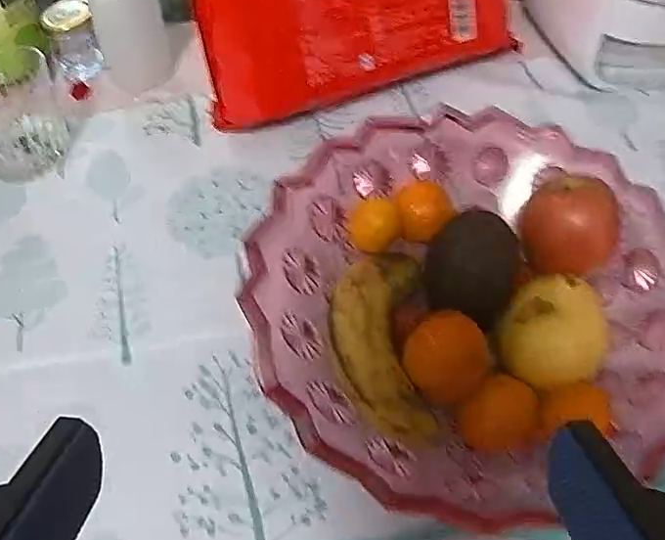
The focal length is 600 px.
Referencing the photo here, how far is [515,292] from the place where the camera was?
13.88 inches

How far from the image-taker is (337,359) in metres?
0.312

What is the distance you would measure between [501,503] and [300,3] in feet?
1.175

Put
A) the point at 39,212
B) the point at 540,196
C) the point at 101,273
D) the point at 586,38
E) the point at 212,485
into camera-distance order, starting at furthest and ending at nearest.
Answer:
the point at 586,38, the point at 39,212, the point at 101,273, the point at 540,196, the point at 212,485

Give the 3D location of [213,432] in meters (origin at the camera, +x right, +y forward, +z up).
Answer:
(-0.069, 0.340, -0.096)

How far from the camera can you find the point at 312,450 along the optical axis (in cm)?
26.4

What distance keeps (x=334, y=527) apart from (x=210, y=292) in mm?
174

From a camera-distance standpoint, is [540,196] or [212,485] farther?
[540,196]

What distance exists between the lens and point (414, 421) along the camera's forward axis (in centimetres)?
29.1

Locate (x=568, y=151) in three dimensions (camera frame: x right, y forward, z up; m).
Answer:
(0.163, 0.387, 0.081)

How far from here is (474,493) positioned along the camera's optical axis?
0.872 ft

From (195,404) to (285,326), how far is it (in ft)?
0.265

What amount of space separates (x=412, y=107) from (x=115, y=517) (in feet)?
1.288

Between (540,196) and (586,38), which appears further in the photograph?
(586,38)

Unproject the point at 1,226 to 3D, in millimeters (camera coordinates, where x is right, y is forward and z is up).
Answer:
(-262, 424, 34)

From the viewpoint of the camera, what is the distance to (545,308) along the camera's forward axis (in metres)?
0.323

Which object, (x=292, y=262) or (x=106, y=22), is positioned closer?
(x=292, y=262)

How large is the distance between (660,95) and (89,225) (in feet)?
1.795

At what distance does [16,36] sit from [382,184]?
14.10 inches

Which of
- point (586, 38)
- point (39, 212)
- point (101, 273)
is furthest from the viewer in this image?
point (586, 38)

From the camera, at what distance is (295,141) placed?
0.477 metres

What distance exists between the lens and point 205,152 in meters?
0.470

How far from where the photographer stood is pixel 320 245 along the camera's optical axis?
0.368 m
